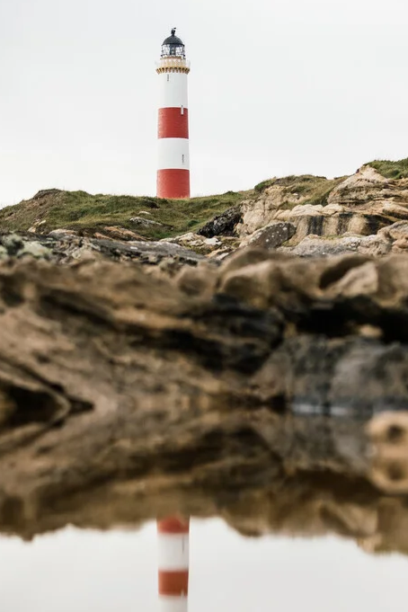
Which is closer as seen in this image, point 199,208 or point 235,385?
point 235,385

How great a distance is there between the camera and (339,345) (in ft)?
44.9

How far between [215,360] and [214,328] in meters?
0.47

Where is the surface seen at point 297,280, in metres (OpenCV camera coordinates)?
(1.15, -0.31, 14.43)

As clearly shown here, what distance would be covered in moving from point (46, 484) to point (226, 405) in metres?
5.88

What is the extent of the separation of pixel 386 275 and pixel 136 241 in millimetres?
28266

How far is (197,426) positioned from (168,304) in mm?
2476

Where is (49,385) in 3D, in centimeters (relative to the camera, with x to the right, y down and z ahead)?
(-193, 100, 1451)

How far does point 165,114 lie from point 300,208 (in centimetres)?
2384

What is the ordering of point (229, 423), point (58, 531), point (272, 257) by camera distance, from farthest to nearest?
point (272, 257)
point (229, 423)
point (58, 531)

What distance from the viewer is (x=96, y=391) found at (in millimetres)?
14353

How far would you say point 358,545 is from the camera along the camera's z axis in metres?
6.86

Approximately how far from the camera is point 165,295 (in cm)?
1478

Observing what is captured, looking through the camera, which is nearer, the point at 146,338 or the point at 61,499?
the point at 61,499

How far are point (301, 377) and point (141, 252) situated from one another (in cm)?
1628

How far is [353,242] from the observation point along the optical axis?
3149 cm

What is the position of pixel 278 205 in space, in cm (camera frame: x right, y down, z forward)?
(291, -395, 4604)

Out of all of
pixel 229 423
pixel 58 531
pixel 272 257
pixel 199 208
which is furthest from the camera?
pixel 199 208

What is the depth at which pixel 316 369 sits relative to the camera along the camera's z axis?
14.0 m

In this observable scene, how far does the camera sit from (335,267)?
1461cm

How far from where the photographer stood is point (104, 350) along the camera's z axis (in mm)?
14695

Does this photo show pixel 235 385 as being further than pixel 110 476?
Yes

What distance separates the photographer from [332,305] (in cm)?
1413
